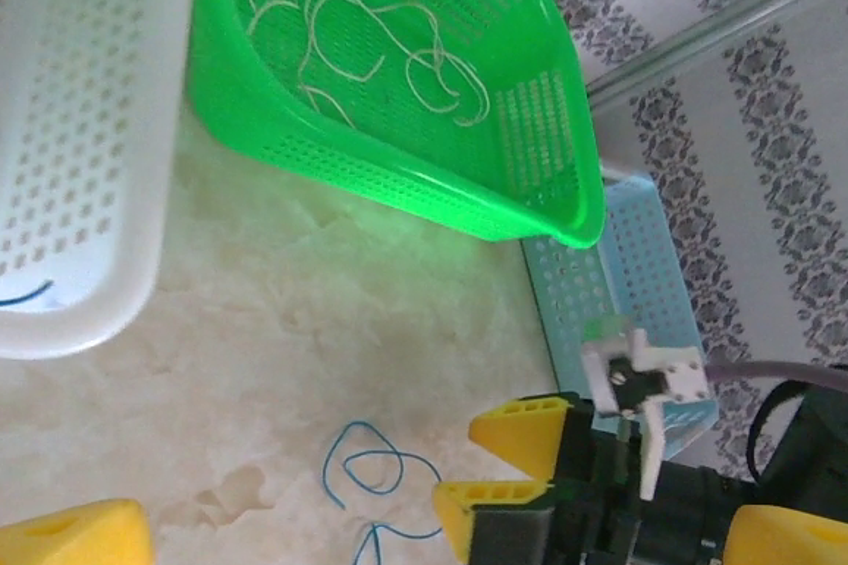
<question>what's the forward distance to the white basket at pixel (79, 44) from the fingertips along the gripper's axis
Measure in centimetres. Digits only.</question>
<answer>21.7</answer>
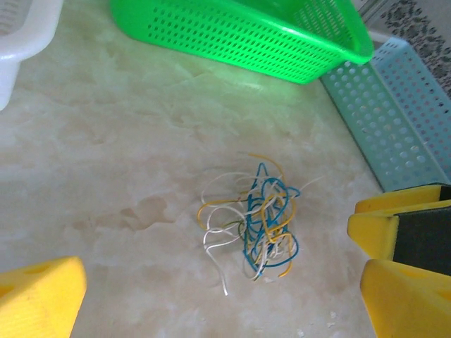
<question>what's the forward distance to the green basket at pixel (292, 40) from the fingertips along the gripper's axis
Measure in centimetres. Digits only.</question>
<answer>29.3</answer>
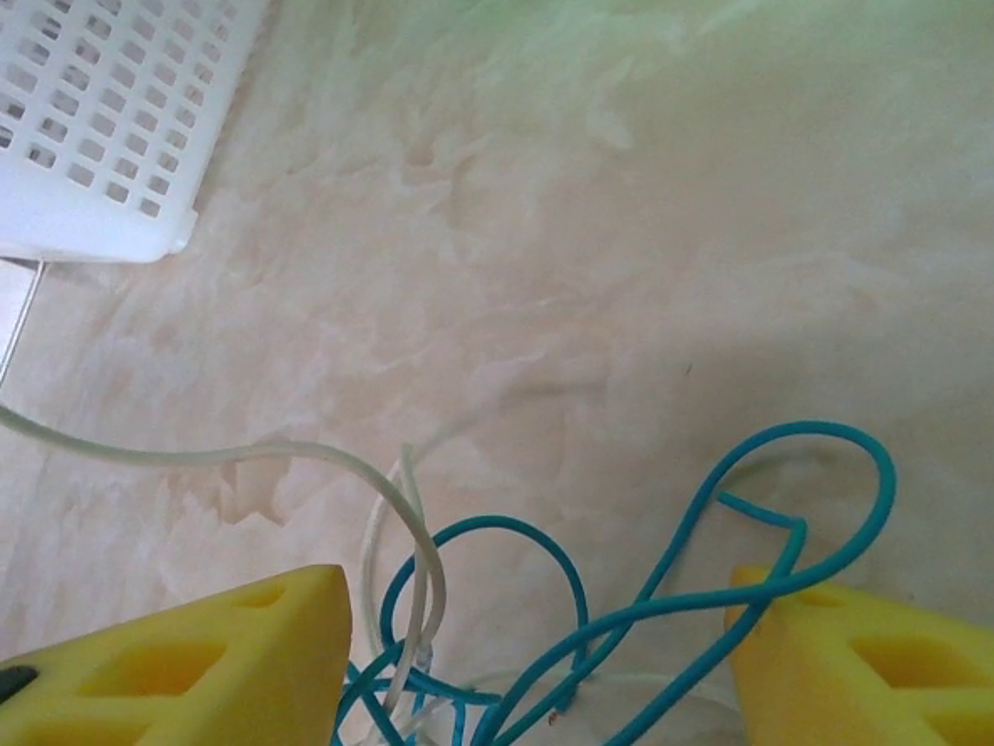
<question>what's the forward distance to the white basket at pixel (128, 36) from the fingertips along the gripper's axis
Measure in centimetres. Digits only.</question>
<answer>20.8</answer>
